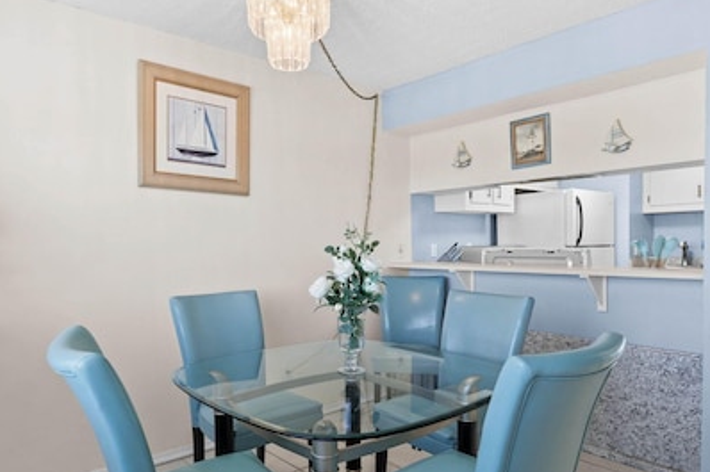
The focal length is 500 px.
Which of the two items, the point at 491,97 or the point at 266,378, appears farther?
the point at 491,97

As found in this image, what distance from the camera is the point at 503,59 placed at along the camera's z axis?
3130 millimetres

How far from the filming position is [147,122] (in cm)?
274

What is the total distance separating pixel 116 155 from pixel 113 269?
0.61 metres

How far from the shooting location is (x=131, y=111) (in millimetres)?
2712

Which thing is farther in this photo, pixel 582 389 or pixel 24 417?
pixel 24 417

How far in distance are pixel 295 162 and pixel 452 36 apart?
4.13ft

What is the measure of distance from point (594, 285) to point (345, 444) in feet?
6.41

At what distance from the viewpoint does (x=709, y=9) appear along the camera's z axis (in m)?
2.33

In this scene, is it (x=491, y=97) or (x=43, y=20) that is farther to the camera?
(x=491, y=97)

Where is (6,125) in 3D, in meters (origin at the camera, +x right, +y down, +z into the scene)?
(-1.62, -0.51, 2.33)

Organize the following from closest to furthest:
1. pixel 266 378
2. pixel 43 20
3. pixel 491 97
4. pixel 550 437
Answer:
pixel 550 437, pixel 266 378, pixel 43 20, pixel 491 97

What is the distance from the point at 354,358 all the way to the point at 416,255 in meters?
2.23

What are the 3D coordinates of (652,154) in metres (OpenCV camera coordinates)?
(1.61, -0.44, 2.75)

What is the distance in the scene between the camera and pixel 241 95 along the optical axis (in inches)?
122

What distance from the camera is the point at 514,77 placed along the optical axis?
307 cm

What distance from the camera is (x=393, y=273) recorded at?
4049 mm

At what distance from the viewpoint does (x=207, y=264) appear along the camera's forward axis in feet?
9.75

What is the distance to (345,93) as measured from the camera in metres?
3.71

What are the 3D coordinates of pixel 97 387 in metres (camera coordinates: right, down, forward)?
(-0.61, 0.36, 1.17)

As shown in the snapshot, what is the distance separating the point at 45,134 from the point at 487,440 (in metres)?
2.42

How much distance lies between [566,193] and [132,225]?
3615 mm

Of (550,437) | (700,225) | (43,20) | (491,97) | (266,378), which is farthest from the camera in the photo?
(700,225)
